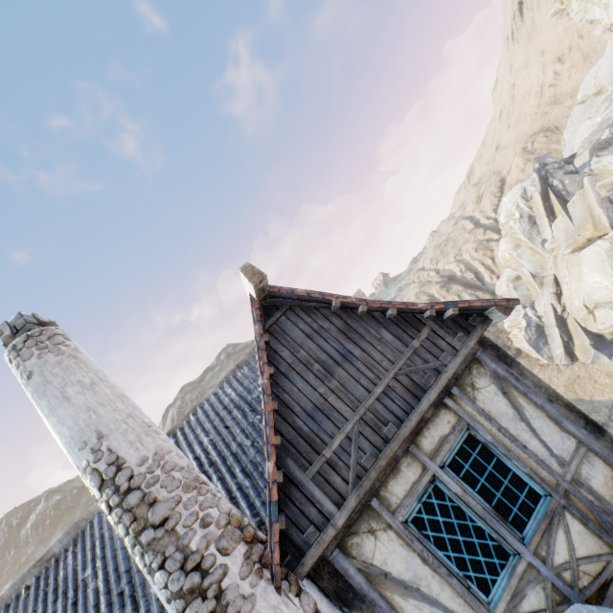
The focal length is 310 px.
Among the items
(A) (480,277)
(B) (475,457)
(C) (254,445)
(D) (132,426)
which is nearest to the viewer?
(D) (132,426)

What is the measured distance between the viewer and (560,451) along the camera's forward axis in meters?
4.30

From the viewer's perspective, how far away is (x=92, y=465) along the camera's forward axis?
139 inches

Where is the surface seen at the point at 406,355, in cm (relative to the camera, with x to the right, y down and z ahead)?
(147, 72, 449)

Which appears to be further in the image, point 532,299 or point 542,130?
point 542,130

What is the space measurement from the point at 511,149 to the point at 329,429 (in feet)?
193

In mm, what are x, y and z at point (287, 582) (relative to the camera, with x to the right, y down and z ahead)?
(-204, 3022, 3352)

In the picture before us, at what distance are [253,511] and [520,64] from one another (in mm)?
76215

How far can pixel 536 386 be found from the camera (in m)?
4.62

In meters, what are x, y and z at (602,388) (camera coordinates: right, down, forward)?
(18.24, 5.04, 18.86)

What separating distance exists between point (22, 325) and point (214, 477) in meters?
3.77

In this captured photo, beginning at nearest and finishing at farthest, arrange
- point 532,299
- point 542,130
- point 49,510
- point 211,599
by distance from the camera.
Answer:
point 211,599 < point 532,299 < point 542,130 < point 49,510

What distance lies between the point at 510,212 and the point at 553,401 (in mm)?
31468

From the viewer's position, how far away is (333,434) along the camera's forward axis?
4.09m

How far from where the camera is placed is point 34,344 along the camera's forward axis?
4090 mm

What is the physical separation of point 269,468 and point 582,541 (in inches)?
163

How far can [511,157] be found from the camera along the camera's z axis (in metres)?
45.5

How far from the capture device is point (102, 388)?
400 centimetres

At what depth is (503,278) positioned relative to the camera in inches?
1255

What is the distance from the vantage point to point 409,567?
3.75m

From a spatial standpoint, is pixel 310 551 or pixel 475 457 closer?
pixel 310 551

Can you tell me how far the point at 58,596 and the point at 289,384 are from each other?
5.50m
